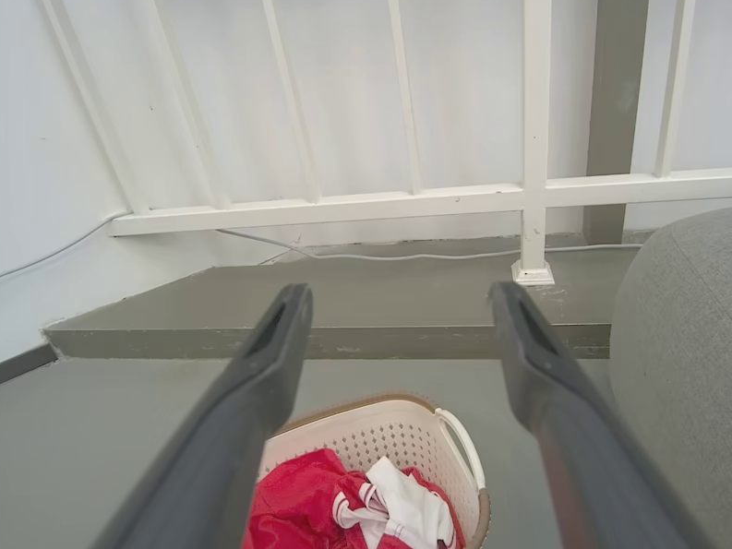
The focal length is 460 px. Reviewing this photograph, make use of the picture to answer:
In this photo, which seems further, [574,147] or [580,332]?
[574,147]

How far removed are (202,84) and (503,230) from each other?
764 millimetres

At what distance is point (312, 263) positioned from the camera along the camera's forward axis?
3.504 ft

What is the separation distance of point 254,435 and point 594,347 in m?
0.775

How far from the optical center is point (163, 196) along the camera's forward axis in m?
1.015

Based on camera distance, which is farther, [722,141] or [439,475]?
[722,141]

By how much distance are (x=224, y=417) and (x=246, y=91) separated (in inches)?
42.85

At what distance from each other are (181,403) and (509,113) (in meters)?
0.868

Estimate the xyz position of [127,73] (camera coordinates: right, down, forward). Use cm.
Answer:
(-47.1, -39.8, 89.3)

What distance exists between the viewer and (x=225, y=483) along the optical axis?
0.070 meters

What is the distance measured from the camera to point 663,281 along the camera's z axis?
425 millimetres

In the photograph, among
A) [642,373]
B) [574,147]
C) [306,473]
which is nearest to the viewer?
[642,373]

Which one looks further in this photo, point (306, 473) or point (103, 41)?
point (103, 41)

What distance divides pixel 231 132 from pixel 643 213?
95.2 cm

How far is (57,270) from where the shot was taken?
0.967 meters

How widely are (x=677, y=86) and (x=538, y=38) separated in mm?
223

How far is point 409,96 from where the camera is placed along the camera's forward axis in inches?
28.75

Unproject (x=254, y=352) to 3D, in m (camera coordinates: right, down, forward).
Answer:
(-0.022, 0.015, 0.090)

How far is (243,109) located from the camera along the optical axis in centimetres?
106.1

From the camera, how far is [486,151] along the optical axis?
39.43 inches

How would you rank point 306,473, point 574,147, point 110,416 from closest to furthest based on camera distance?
1. point 306,473
2. point 110,416
3. point 574,147

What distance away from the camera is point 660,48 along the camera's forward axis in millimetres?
791

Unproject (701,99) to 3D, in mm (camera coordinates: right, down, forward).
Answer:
(656, -343, 838)
